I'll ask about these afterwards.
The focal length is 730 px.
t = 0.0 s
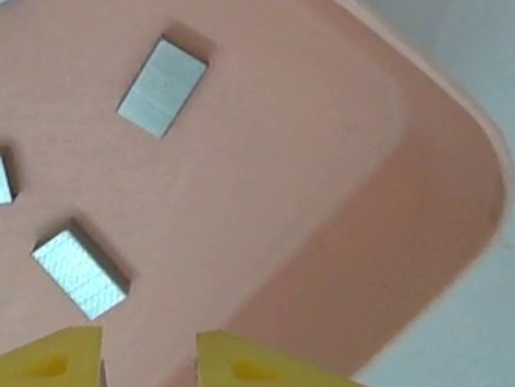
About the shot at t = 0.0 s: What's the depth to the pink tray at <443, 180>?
6.0 inches.

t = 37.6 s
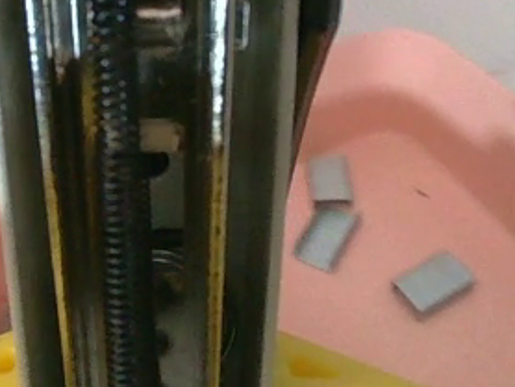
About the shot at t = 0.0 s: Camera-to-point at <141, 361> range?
7.7 inches.

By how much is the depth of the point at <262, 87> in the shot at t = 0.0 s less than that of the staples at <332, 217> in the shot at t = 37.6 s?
3.3 inches.

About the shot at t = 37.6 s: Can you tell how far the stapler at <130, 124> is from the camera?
2.0 inches.

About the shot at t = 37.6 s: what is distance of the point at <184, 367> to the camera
2.5 inches.

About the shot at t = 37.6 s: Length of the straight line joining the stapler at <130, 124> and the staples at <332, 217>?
7.9 inches.

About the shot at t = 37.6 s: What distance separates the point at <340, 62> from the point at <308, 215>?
2.1 inches.

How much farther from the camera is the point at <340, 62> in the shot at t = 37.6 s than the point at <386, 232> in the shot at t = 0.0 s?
3.4 inches.

